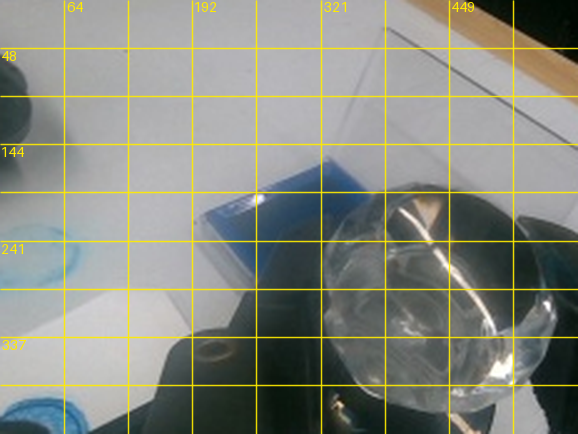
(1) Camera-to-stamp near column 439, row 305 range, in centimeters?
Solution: 7.9
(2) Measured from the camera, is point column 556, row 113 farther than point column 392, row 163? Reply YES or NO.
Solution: YES
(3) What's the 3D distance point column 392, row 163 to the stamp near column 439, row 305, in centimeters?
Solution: 22.5
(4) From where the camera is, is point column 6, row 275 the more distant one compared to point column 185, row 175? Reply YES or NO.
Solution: NO
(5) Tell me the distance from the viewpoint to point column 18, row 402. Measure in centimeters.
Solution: 23.8
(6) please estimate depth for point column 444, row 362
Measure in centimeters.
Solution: 7.7
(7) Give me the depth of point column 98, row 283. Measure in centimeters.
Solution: 28.4
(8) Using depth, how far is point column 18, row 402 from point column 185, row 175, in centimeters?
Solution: 15.3
